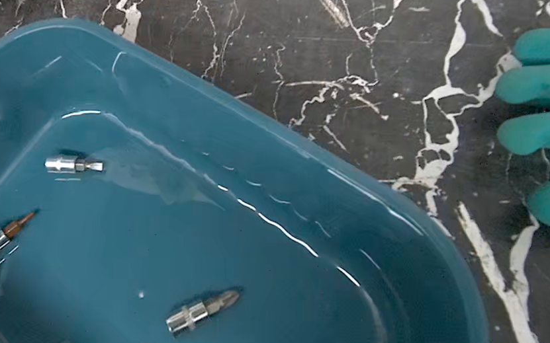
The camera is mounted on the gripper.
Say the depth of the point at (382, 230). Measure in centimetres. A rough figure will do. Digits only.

19

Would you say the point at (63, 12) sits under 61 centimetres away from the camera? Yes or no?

Yes.

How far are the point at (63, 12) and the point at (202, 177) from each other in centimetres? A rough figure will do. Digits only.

16

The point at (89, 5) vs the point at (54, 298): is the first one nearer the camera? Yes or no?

No.

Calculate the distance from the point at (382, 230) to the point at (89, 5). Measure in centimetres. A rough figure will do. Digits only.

24

